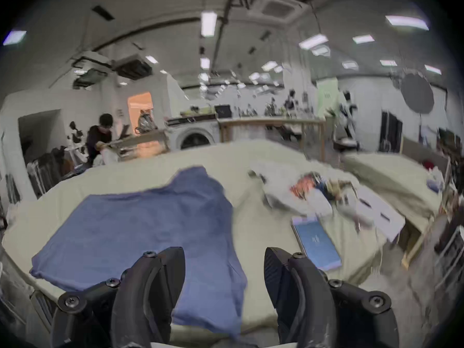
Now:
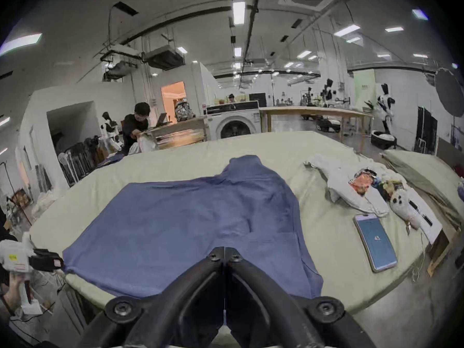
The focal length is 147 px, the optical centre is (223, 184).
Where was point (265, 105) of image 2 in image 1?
[230, 116]
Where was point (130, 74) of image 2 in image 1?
[99, 82]
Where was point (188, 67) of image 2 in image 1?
[155, 77]
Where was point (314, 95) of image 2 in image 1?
[278, 106]
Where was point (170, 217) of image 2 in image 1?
[120, 225]
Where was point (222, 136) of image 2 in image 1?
[182, 147]
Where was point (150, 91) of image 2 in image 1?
[117, 101]
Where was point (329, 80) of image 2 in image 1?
[291, 90]
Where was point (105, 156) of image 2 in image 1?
[72, 167]
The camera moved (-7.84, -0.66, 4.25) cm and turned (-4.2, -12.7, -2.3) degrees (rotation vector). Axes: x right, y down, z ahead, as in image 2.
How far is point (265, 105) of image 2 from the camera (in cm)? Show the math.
In image 1: (230, 116)
Lens distortion: too large to triangulate
Depth by eye ~ 729.1 cm
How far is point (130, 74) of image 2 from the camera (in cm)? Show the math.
In image 1: (99, 82)
Lens distortion: too large to triangulate
Depth by eye ~ 436.3 cm
